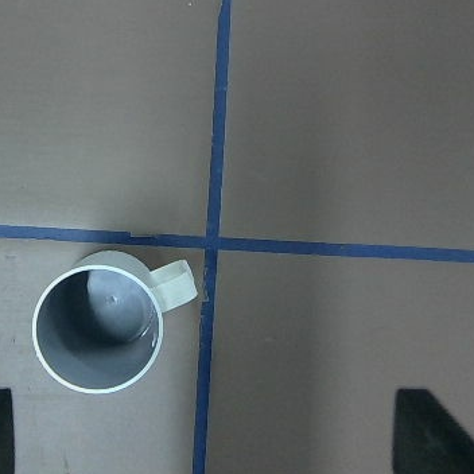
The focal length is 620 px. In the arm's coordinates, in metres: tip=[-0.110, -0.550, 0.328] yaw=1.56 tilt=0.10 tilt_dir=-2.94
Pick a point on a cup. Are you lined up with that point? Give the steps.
Cup: at (97, 315)
Going straight down, the gripper lands at: (175, 249)
Error right in the image ≈ -0.061 m
Error up in the image ≈ -0.053 m
Image right, in the arm's axes = (cos(yaw), sin(yaw)) = (cos(1.56), sin(1.56)) = (0.011, 1.000)
Image up, in the arm's axes = (-sin(yaw), cos(yaw)) = (-1.000, 0.011)
Move = error right * image right + error up * image up = -0.061 * (0.011, 1.000) + (-0.053) * (-1.000, 0.011) = (0.052, -0.062) m
Target = tip + move = (-0.110, -0.550) + (0.052, -0.062) = (-0.058, -0.612) m
Distance to move = sqrt(0.052^2 + (-0.062)^2) = 0.081 m
Lined up (within 0.02 m)? 0.081 >= 0.02, so no
